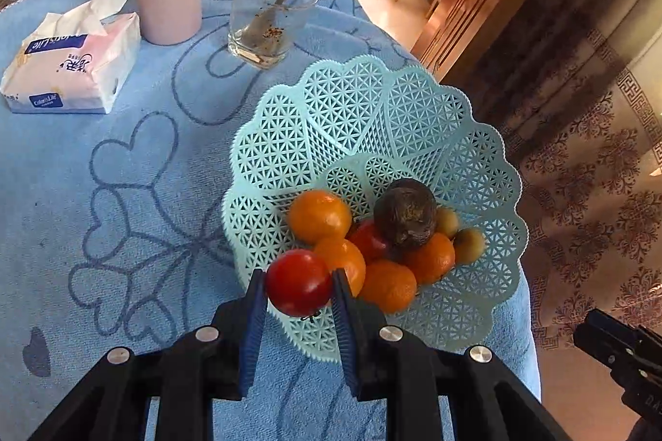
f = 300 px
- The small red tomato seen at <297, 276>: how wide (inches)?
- 1.0 inches
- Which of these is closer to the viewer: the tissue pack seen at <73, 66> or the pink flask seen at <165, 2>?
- The nearer one is the tissue pack.
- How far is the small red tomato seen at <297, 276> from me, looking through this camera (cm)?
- 11.0 centimetres from the camera.
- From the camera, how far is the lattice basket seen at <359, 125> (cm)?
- 22.6 centimetres, roughly.
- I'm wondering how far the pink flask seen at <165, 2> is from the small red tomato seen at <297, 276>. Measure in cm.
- That's roughly 25.2 centimetres.
